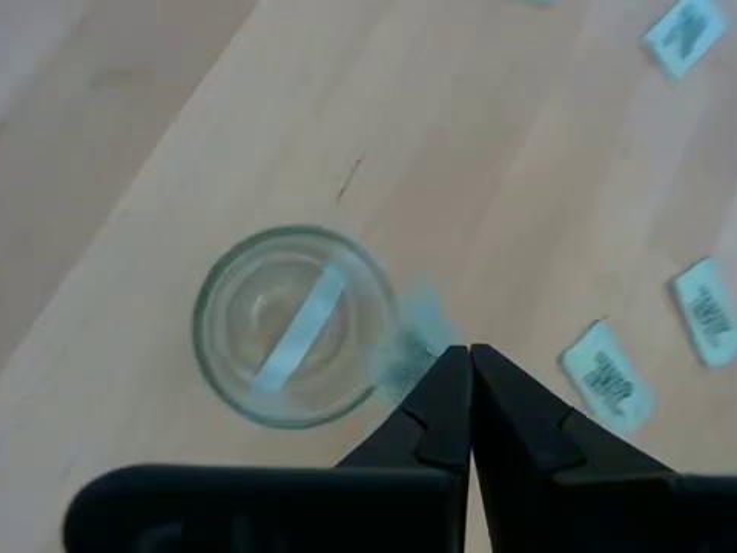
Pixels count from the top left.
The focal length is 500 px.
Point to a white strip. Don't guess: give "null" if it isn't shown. (297, 329)
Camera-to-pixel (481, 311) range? 0.246 m.
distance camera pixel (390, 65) 0.239 m.
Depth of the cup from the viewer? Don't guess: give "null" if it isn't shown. 0.212 m.
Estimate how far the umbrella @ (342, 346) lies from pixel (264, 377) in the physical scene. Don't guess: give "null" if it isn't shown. null
